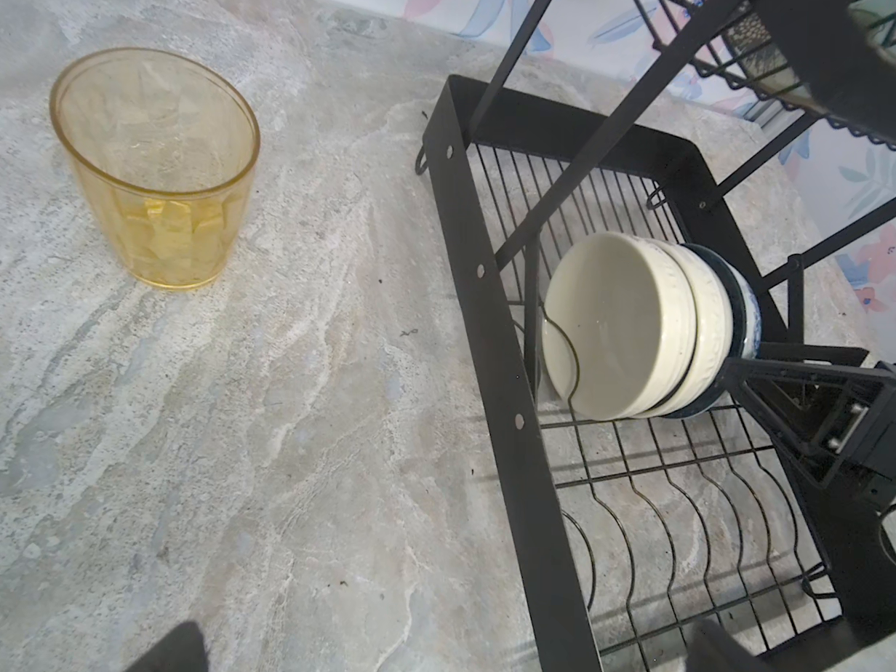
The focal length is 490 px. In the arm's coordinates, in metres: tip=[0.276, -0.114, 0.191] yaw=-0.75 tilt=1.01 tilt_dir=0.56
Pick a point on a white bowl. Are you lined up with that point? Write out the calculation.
White bowl: pixel (620, 302)
Going straight down, the gripper lands at: (302, 652)
Offset right in the picture ≈ 0.161 m
Offset up in the picture ≈ 0.180 m
Picture right, in the arm's axes = (cos(yaw), sin(yaw)) = (cos(-0.75), sin(-0.75)) = (0.732, -0.682)
Picture up, in the arm's axes = (-sin(yaw), cos(yaw)) = (0.682, 0.732)
Move = offset right × picture right + offset up × picture up = 0.161 × (0.732, -0.682) + 0.180 × (0.682, 0.732) = (0.241, 0.022) m
Target = tip + move = (0.276, -0.114) + (0.241, 0.022) = (0.517, -0.092) m
Length of the move = √(0.241² + 0.022²) = 0.242 m
Lined up (within 0.02 m)? 0.242 ≥ 0.02, so no
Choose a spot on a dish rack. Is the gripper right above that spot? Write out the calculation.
Dish rack: pixel (669, 523)
Going straight down, the gripper lands at: (302, 652)
Offset right in the picture ≈ 0.257 m
Offset up in the picture ≈ 0.076 m
Picture right, in the arm's axes = (cos(yaw), sin(yaw)) = (cos(-0.75), sin(-0.75)) = (0.732, -0.682)
Picture up, in the arm's axes = (-sin(yaw), cos(yaw)) = (0.682, 0.732)
Move = offset right × picture right + offset up × picture up = 0.257 × (0.732, -0.682) + 0.076 × (0.682, 0.732) = (0.240, -0.120) m
Target = tip + move = (0.276, -0.114) + (0.240, -0.120) = (0.516, -0.234) m
Length of the move = √(0.240² + (-0.120)²) = 0.268 m
Lined up (within 0.02 m)? 0.268 ≥ 0.02, so no
